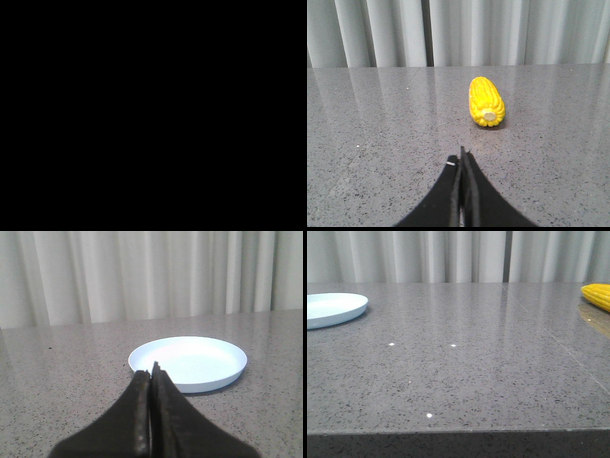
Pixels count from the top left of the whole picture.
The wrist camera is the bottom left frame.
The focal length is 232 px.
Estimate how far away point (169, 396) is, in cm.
8.7
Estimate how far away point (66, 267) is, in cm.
67.8
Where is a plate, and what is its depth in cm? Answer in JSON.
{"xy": [189, 361], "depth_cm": 40.5}
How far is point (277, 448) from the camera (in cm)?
21.1
